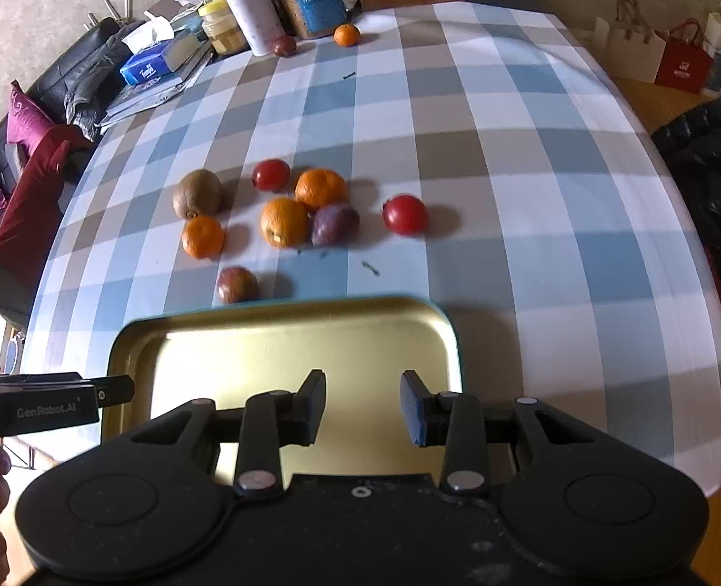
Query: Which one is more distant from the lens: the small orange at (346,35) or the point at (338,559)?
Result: the small orange at (346,35)
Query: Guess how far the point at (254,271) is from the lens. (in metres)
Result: 0.31 m
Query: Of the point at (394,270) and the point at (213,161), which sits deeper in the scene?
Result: the point at (213,161)
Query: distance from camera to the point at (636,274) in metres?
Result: 0.23 m
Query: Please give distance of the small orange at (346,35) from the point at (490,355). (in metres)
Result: 0.46 m
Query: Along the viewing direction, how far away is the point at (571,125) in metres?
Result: 0.29 m
